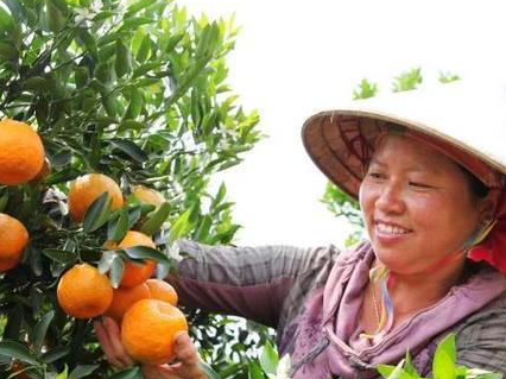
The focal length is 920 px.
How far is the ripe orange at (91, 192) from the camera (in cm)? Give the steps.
Opposite edges: (67, 202), (119, 187)
Physical size ≈ 6.8 cm
Size in pixels = √((119 - 67)² + (202 - 187)²) = 54 px
Distance from the camera = focal length · physical size / size in pixels = 920 · 6.8 / 54 = 115.9 cm
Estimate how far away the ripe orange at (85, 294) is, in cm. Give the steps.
Opposite edges: (56, 292), (113, 292)
Physical size ≈ 6.6 cm
Size in pixels = 113 - 56 = 57 px
Distance from the camera = focal length · physical size / size in pixels = 920 · 6.6 / 57 = 106.5 cm
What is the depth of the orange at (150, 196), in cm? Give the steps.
Opposite edges: (131, 190), (164, 201)
Physical size ≈ 4.7 cm
Size in pixels = √((164 - 131)² + (201 - 190)²) = 35 px
Distance from the camera = focal length · physical size / size in pixels = 920 · 4.7 / 35 = 123.5 cm
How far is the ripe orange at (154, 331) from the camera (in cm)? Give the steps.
Opposite edges: (120, 330), (188, 330)
Physical size ≈ 8.1 cm
Size in pixels = 188 - 120 = 68 px
Distance from the camera = focal length · physical size / size in pixels = 920 · 8.1 / 68 = 109.6 cm
